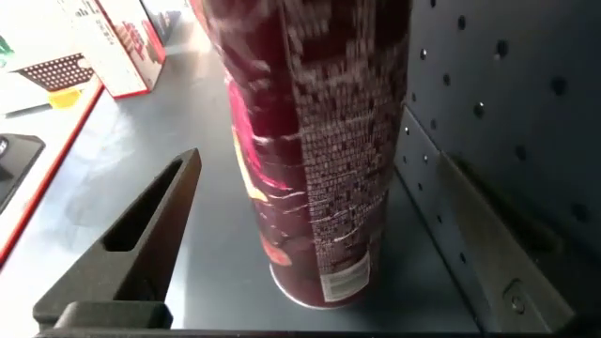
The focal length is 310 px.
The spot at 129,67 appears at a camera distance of 340 mm.
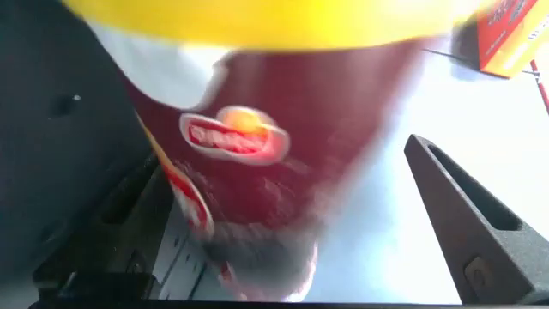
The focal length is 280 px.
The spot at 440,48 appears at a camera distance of 398 mm.
